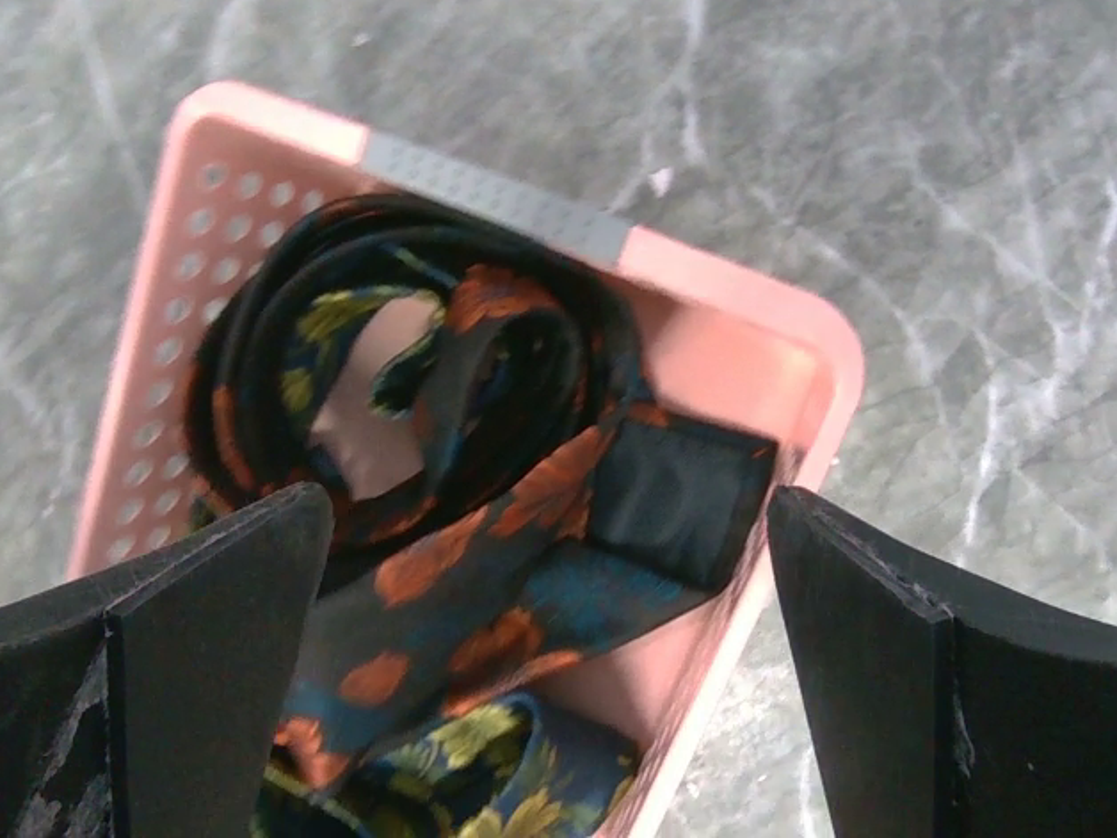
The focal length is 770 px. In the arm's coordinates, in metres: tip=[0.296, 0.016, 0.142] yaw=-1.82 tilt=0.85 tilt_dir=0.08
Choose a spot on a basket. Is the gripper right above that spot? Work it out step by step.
Basket: pixel (255, 139)
Where the gripper would land: (680, 438)
Gap right in the picture ≈ -0.117 m
Gap up in the picture ≈ 0.093 m
Picture right, in the arm's axes = (cos(yaw), sin(yaw)) = (cos(-1.82), sin(-1.82)) = (-0.247, -0.969)
Picture up, in the arm's axes = (-sin(yaw), cos(yaw)) = (0.969, -0.247)
Move = gap right * picture right + gap up * picture up = -0.117 * (-0.247, -0.969) + 0.093 * (0.969, -0.247) = (0.119, 0.090) m
Goal = tip + move = (0.296, 0.016) + (0.119, 0.090) = (0.415, 0.106) m
Length of the move = sqrt(0.119^2 + 0.090^2) = 0.149 m
Lined up (within 0.02 m)? 0.149 >= 0.02, so no
